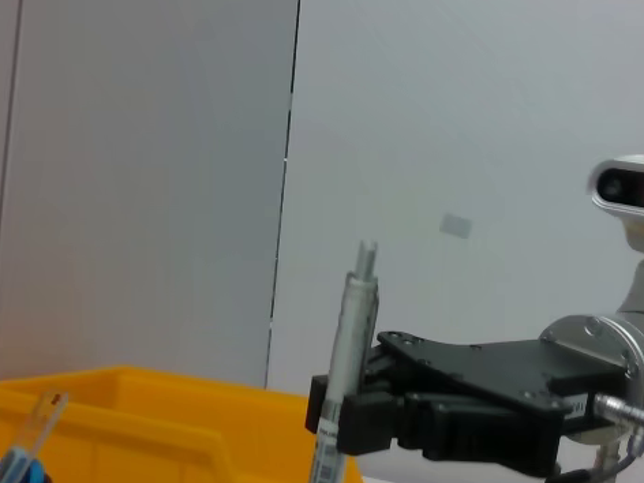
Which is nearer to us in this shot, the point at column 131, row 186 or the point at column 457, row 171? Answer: point at column 131, row 186
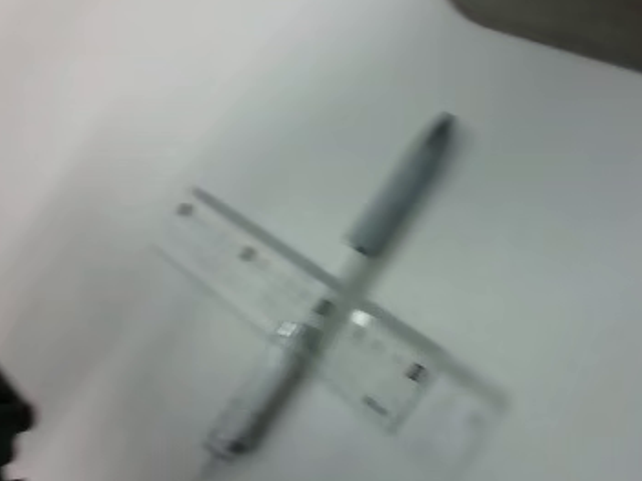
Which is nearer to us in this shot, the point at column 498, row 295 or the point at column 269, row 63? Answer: point at column 498, row 295
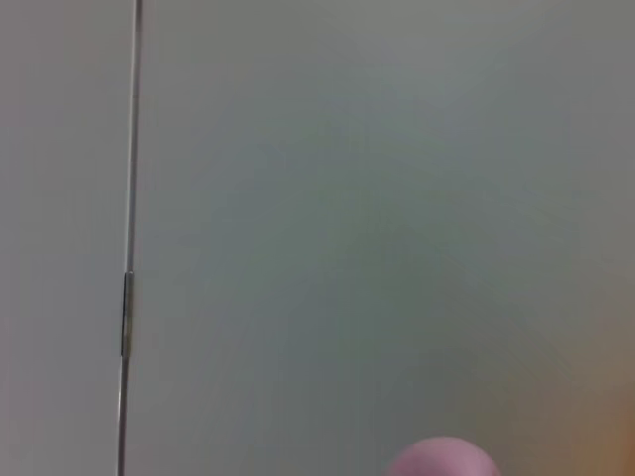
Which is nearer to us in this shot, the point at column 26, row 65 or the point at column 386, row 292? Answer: point at column 26, row 65
